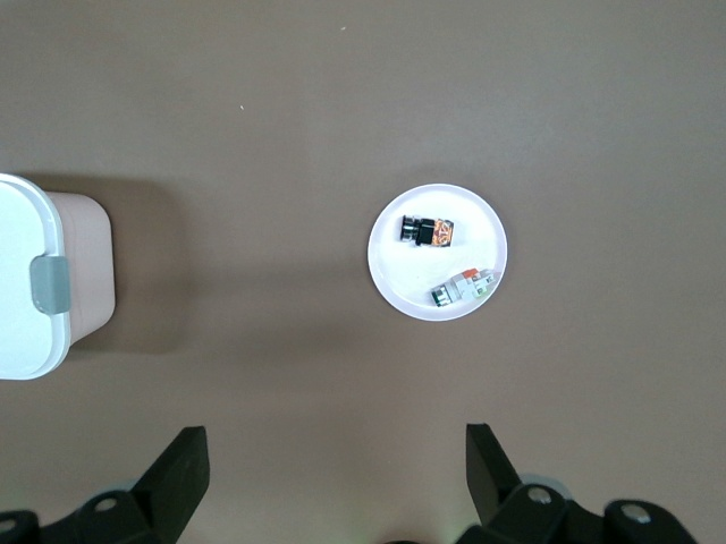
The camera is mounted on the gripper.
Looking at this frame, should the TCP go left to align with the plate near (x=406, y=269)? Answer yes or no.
No.
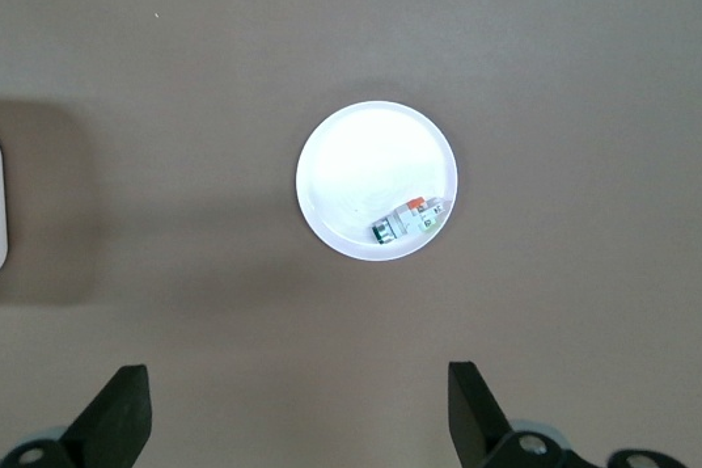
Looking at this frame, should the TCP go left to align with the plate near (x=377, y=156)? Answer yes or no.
No.
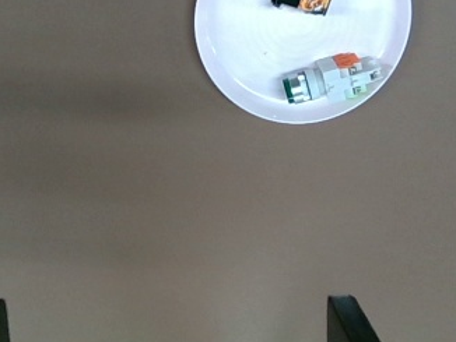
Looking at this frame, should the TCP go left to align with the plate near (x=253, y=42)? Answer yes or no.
No.
